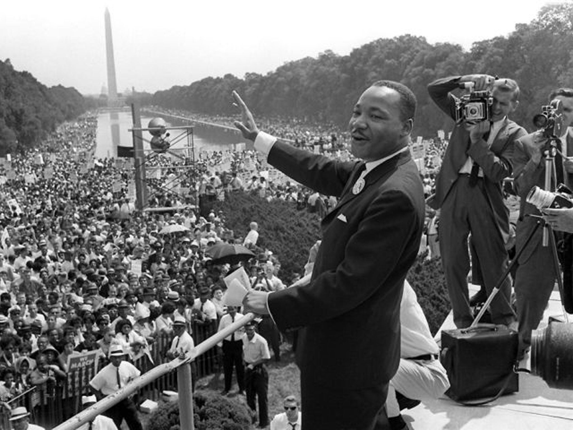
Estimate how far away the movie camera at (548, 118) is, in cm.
398.8
